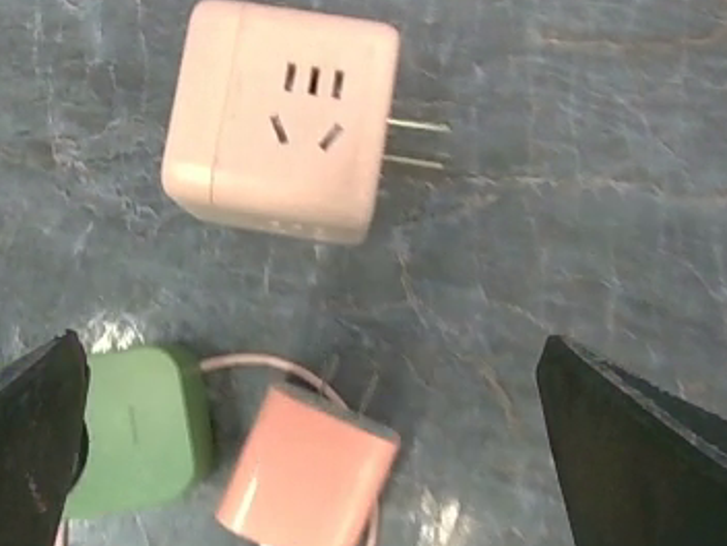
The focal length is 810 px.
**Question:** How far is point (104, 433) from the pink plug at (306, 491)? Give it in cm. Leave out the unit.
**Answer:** 6

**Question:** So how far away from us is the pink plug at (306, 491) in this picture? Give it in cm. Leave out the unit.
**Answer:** 23

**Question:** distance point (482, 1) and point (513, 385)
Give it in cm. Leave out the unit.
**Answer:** 13

